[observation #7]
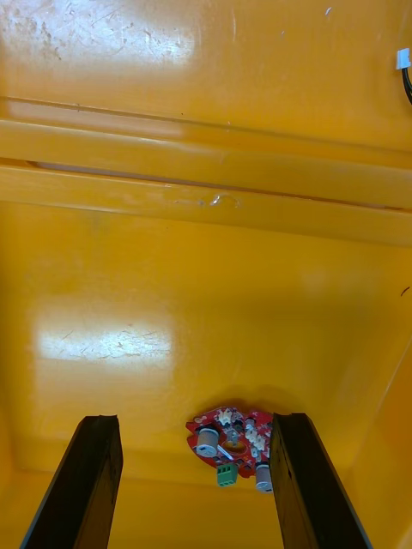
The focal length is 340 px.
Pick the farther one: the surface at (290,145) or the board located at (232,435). board located at (232,435)
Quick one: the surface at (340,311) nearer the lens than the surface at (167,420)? Yes.
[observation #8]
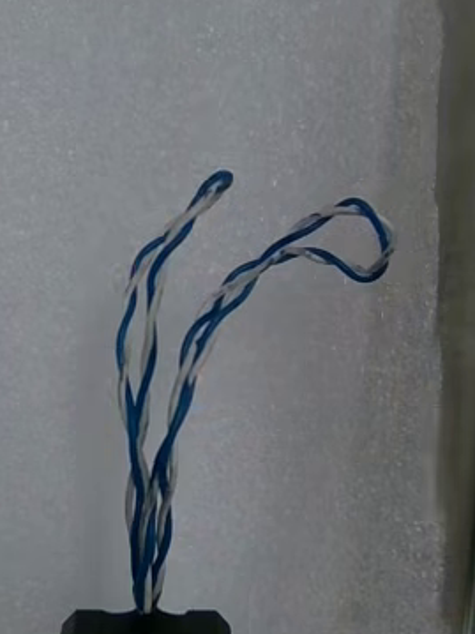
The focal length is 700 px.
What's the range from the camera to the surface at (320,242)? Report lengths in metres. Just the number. 0.142
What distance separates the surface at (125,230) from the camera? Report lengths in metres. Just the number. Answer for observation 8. 0.135
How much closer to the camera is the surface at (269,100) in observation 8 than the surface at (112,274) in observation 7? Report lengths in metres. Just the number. 0.087
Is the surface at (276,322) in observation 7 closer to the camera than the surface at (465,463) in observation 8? No.
